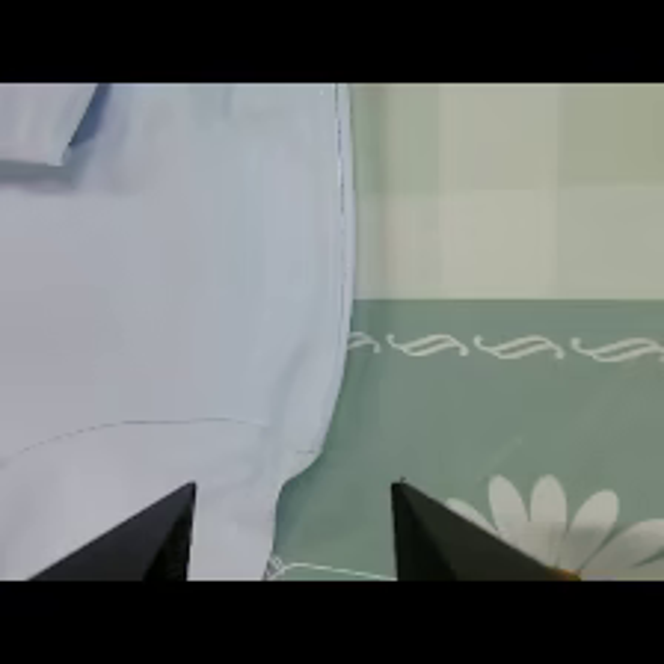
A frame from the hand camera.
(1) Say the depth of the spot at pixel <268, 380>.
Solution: 12.5 inches.
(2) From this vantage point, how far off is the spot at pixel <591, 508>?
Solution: 10.9 inches.
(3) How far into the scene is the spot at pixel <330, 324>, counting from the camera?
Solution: 11.7 inches.
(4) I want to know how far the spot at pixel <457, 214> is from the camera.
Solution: 10.2 inches.
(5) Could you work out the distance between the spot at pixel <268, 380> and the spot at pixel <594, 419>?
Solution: 5.5 inches.
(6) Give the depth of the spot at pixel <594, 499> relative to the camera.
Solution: 10.9 inches.
